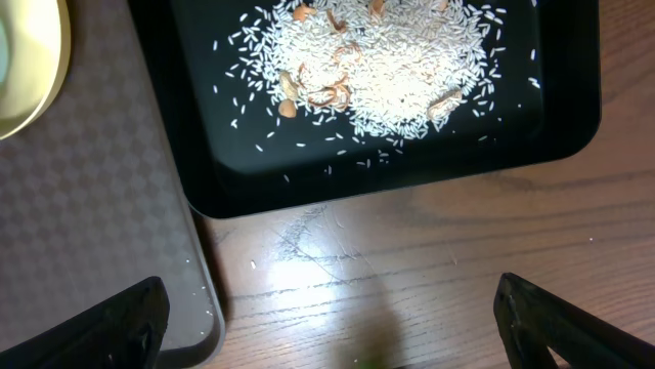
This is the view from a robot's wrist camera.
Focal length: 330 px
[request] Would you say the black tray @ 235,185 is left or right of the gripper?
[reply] Left, I think.
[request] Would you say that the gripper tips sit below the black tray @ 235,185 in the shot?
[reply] Yes.
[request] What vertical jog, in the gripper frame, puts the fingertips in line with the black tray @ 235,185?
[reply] Shift 1.6 in down.
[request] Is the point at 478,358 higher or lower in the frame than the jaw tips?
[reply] In the frame, the point at 478,358 appears lower than the jaw tips.
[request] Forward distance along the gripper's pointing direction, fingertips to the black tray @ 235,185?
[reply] Looks like 6.6 in.
